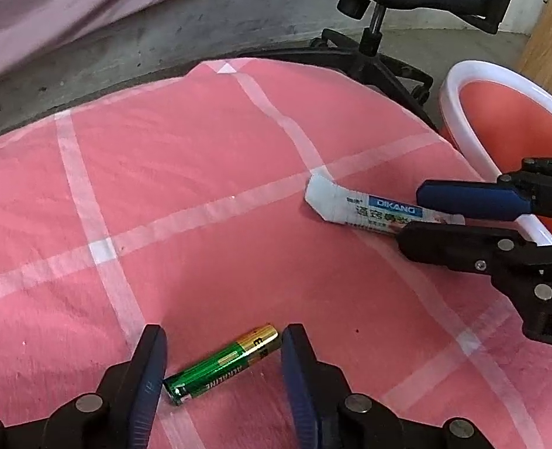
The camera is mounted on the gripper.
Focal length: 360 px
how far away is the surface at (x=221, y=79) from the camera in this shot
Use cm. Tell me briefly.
The estimated depth of the surface at (x=221, y=79) from the camera is 20 cm.

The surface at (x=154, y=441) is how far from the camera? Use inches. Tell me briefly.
Along the camera's viewing axis, the surface at (x=154, y=441) is 4 in out.

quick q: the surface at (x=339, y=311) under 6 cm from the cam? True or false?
false

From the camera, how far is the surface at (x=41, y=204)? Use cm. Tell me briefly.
The surface at (x=41, y=204) lies at roughly 13 cm from the camera.

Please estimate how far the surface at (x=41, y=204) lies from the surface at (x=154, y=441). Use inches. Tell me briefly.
distance from the surface at (x=41, y=204) to the surface at (x=154, y=441) is roughly 4 in

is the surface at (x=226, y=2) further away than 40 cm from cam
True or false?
true

